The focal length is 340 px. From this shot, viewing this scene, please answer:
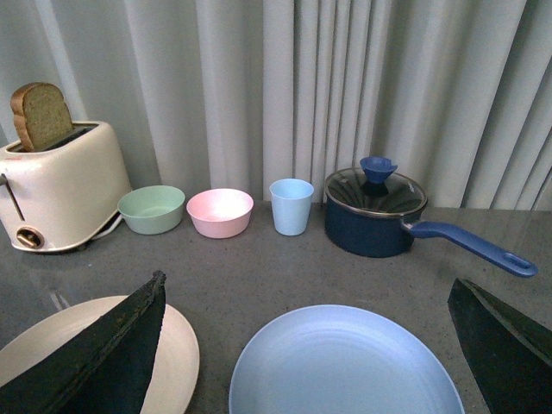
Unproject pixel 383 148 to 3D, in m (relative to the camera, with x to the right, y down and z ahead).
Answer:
(0.213, -0.124, 0.682)

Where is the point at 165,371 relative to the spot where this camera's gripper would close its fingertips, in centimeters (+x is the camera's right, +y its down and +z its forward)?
(-12.6, 14.7, 26.1)

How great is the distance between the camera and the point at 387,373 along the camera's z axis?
1.223 feet

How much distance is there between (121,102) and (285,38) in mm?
336

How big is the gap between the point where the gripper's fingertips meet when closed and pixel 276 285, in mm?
407

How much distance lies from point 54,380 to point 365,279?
48.8 centimetres

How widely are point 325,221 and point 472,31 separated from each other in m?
0.393

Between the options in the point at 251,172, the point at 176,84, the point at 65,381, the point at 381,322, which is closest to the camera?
the point at 65,381

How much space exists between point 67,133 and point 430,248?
0.651 metres

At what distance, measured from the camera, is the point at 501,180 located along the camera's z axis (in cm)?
68.9

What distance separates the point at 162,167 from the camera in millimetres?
689

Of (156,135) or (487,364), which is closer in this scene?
(487,364)

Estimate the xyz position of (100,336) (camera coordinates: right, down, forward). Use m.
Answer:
(-0.037, 0.027, 0.072)

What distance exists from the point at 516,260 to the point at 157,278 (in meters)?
0.448

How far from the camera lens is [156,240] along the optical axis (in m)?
0.587

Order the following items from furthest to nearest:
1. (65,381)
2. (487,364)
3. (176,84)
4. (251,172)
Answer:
(251,172) → (176,84) → (487,364) → (65,381)

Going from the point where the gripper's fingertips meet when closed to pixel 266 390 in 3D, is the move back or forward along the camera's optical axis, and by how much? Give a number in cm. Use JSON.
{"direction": "forward", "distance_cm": 25.0}

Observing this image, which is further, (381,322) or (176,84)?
(176,84)

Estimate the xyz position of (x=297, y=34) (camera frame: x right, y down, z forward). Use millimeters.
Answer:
(34, -281, 541)

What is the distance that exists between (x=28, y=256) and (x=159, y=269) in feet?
0.725

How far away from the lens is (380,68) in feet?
1.856

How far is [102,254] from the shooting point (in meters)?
0.552

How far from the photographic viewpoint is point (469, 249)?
441mm

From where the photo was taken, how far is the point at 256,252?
564 millimetres

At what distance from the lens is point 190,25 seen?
0.577 m

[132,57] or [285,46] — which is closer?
[285,46]

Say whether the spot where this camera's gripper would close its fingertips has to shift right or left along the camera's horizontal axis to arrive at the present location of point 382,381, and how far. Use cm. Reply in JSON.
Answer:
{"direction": "right", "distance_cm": 10.5}
